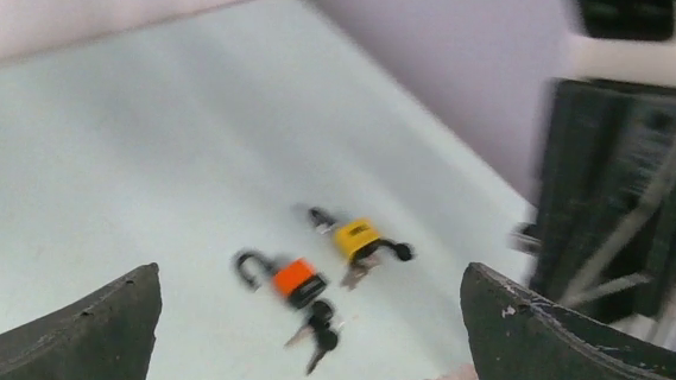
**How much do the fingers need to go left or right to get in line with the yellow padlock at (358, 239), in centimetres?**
Just about 5 cm to the right.

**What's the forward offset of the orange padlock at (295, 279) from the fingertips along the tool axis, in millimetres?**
208 mm along the approach axis.

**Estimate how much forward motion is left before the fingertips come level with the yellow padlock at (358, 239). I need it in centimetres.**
About 27 cm along the axis.

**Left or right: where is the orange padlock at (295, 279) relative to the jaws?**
left

